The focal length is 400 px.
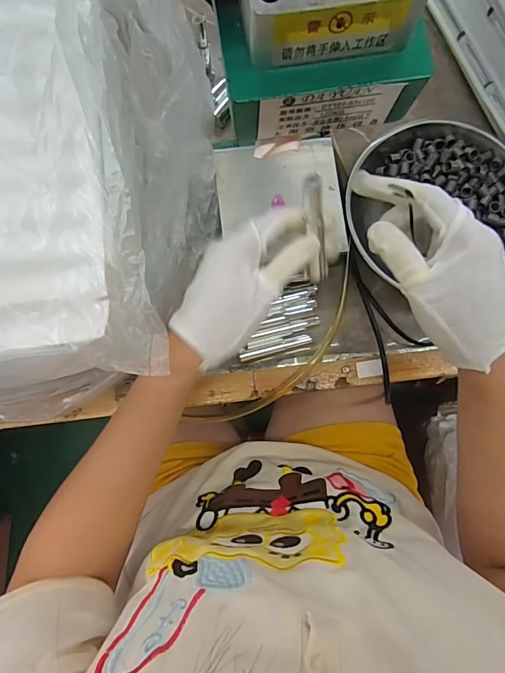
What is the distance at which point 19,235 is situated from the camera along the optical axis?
238 mm

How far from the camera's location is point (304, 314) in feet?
1.376

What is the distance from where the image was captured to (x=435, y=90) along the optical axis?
18.46 inches

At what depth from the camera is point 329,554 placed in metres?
0.284

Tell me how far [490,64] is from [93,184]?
0.449m

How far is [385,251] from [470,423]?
162mm

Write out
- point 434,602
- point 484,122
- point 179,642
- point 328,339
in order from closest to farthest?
1. point 179,642
2. point 434,602
3. point 328,339
4. point 484,122

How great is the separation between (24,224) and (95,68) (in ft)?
0.379

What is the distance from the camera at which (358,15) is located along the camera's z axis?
161 millimetres

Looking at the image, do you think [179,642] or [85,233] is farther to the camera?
[85,233]

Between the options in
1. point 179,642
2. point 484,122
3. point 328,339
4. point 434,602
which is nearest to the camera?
point 179,642

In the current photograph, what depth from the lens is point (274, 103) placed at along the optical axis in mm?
186

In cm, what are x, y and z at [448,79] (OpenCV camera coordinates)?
(23.0, -30.1, 46.9)

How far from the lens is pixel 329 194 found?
40.0cm

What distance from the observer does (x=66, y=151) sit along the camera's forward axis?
0.243 m

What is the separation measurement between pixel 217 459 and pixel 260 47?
1.365 feet

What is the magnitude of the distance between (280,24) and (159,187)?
0.198 m

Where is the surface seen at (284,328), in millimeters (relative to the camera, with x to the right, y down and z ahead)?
(33, -8, 417)

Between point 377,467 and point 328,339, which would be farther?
point 377,467

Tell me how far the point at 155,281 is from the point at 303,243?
13.1 centimetres

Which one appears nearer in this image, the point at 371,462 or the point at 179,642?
the point at 179,642

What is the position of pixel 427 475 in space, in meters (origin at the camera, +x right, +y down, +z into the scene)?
(0.260, 0.206, 0.597)

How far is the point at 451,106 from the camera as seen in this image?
46.8 centimetres
